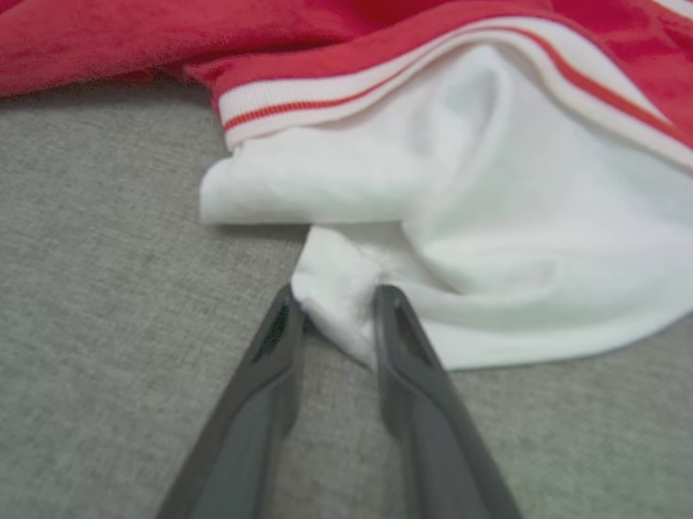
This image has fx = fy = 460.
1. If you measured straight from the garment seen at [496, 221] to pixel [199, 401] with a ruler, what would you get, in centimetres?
approximately 6.8 centimeters
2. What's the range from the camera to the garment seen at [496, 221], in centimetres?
approximately 9.6 centimeters
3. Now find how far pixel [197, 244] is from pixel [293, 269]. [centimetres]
approximately 2.4 centimeters
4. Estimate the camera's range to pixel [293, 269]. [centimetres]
approximately 10.2 centimeters
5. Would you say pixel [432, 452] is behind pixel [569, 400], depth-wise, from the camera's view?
no
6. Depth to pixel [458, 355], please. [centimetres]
approximately 8.8 centimeters
